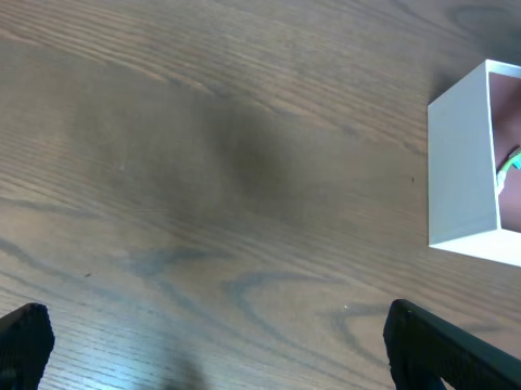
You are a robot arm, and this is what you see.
Could you tell me how far to the left or right the box @ x=485, y=117 is from the fingers?
[A] 27.3 centimeters right
[B] 27.3 centimeters left
Answer: [A]
Find the distance between the box @ x=485, y=117 and the camera.
[A] 76.1 centimeters
[B] 34.7 centimeters
Answer: [B]
